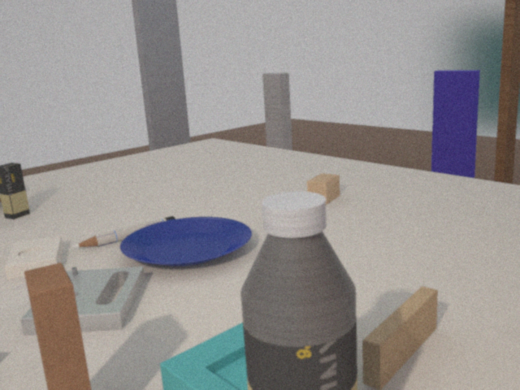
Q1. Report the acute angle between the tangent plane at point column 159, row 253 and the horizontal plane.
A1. 0°

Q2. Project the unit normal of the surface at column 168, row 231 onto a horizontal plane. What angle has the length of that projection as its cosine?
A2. 63°

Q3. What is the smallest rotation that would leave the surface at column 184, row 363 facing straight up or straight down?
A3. 0°

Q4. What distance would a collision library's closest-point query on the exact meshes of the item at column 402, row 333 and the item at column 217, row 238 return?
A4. 20.7cm

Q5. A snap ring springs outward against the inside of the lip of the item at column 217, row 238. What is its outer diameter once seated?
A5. 14.2cm

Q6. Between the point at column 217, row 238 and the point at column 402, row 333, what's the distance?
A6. 30.5cm

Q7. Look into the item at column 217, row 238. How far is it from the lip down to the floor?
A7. 1.2cm

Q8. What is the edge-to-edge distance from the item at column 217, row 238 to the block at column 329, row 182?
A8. 14.0cm

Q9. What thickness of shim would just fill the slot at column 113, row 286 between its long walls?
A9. 1.7cm

